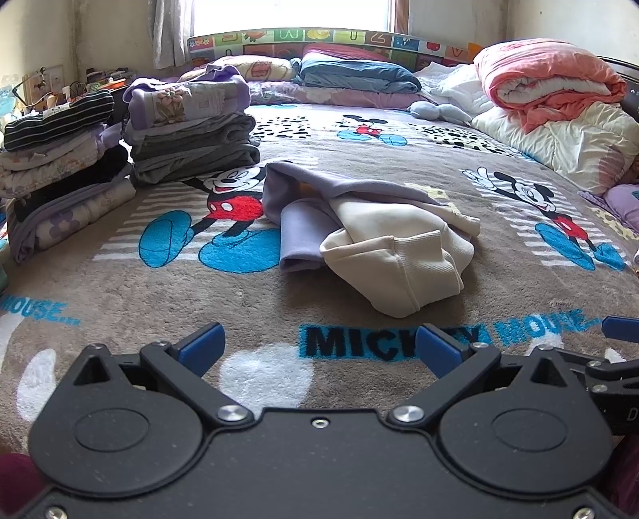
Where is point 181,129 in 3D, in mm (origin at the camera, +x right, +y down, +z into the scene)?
(-251, -229, 456)

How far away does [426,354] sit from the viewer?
0.398ft

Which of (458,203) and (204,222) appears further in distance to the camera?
(458,203)

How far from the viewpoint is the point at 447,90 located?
1.123 m

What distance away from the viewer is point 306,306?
265 millimetres

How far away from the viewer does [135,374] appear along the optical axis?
0.079 meters

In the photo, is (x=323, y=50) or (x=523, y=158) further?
(x=323, y=50)

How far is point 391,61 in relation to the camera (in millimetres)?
1434

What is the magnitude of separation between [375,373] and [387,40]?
70.67 inches

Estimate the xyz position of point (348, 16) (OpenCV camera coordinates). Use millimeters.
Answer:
(159, -1447, 1355)

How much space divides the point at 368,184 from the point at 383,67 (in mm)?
1165

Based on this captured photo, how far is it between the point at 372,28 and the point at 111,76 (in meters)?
1.606

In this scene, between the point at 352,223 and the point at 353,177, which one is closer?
the point at 352,223

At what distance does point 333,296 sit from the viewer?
0.276 meters

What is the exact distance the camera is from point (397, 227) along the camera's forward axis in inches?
10.96

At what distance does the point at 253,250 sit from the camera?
325 mm

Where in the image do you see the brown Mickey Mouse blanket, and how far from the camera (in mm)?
[120, 288], 268 mm

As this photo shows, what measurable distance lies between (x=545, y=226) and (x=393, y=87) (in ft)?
3.428
